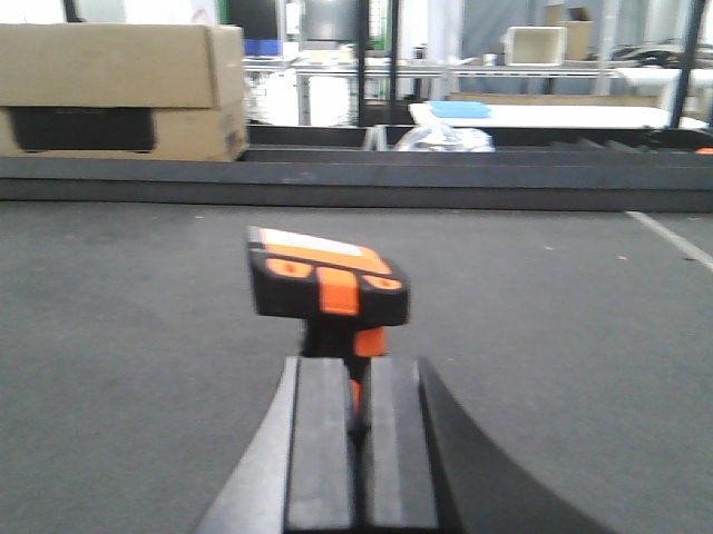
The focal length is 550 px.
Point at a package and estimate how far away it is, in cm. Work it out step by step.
Position in the image: (152, 91)
Edges: (122, 156), (123, 25)
Size in pixels = √((123 - 122)² + (156 - 25)²) = 131 px
Physical size ≈ 21.9 cm
Distance from the camera = focal length × physical size / size in pixels = 550 × 21.9 / 131 = 91.9 cm
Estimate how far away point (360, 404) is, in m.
0.101
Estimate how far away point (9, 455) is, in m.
0.413
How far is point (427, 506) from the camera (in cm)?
7.9
